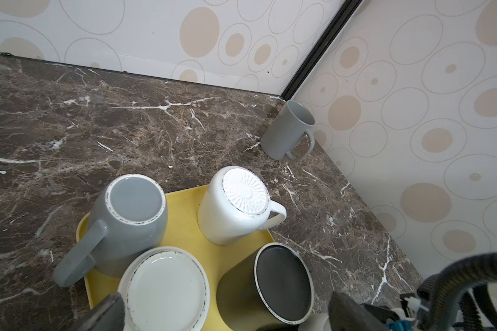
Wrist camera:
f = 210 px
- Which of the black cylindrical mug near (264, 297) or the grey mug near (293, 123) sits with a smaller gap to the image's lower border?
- the black cylindrical mug
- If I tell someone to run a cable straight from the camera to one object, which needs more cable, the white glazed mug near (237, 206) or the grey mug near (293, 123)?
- the grey mug
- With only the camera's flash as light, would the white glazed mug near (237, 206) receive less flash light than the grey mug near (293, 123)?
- no
